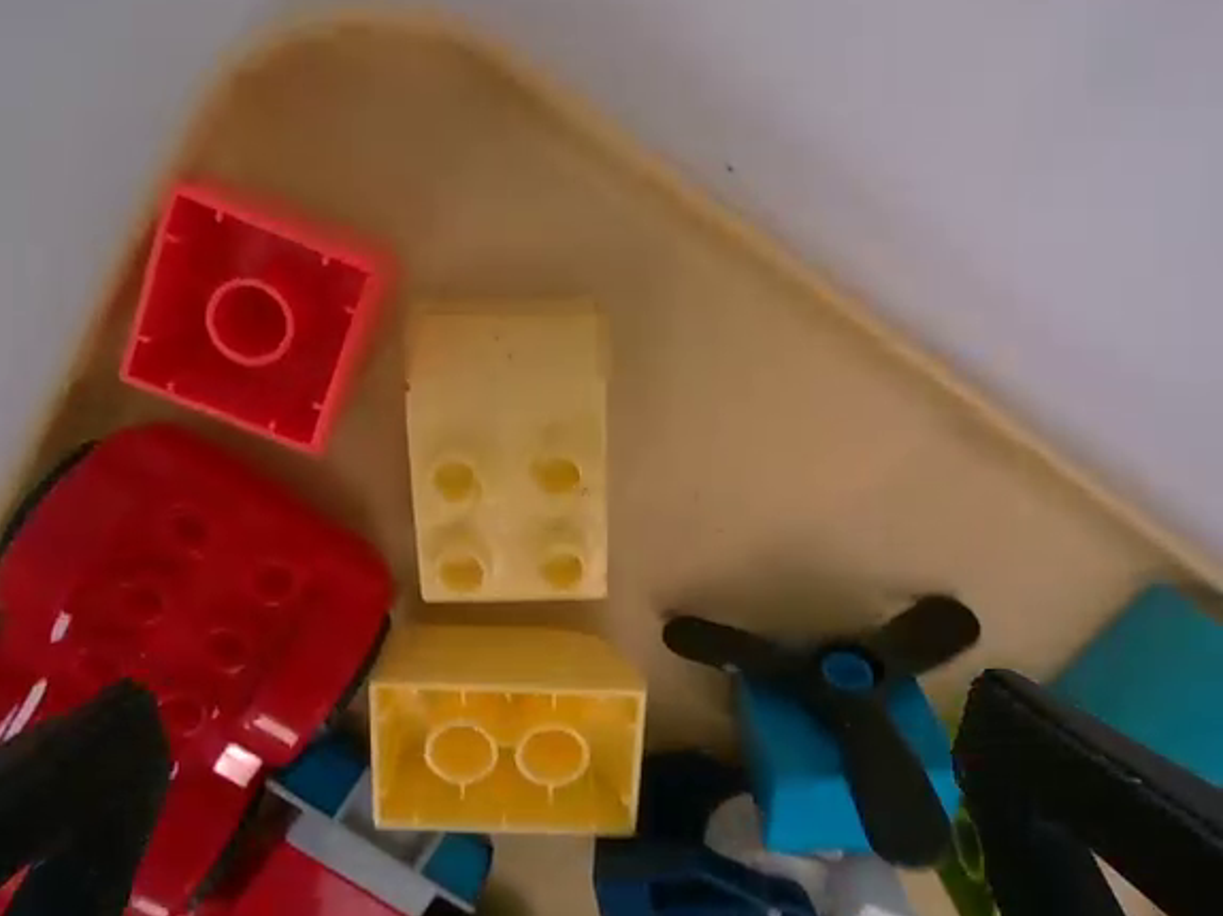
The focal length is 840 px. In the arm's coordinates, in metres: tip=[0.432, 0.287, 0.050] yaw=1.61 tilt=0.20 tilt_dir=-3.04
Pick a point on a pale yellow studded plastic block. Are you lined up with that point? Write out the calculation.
Pale yellow studded plastic block: pixel (508, 446)
Going straight down, the gripper lands at: (566, 555)
Offset right in the picture ≈ -0.010 m
Offset up in the picture ≈ 0.018 m
Picture right, in the arm's axes = (cos(yaw), sin(yaw)) = (cos(1.61), sin(1.61)) = (-0.039, 0.999)
Picture up, in the arm's axes = (-sin(yaw), cos(yaw)) = (-0.999, -0.039)
Move = offset right × picture right + offset up × picture up = -0.010 × (-0.039, 0.999) + 0.018 × (-0.999, -0.039) = (-0.018, -0.011) m
New position = tip + move = (0.432, 0.287) + (-0.018, -0.011) = (0.414, 0.276) m
Length of the move = √((-0.018)² + (-0.011)²) = 0.021 m
Lined up (within 0.02 m)? 0.021 ≥ 0.02, so no
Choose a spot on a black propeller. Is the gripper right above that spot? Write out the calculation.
Black propeller: pixel (883, 765)
Going straight down, the gripper lands at: (566, 555)
Offset right in the picture ≈ 0.051 m
Offset up in the picture ≈ -0.031 m
Picture right, in the arm's axes = (cos(yaw), sin(yaw)) = (cos(1.61), sin(1.61)) = (-0.039, 0.999)
Picture up, in the arm's axes = (-sin(yaw), cos(yaw)) = (-0.999, -0.039)
Move = offset right × picture right + offset up × picture up = 0.051 × (-0.039, 0.999) + (-0.031) × (-0.999, -0.039) = (0.029, 0.052) m
New position = tip + move = (0.432, 0.287) + (0.029, 0.052) = (0.461, 0.339) m
Length of the move = √(0.029² + 0.052²) = 0.060 m
Lined up (within 0.02 m)? 0.060 ≥ 0.02, so no
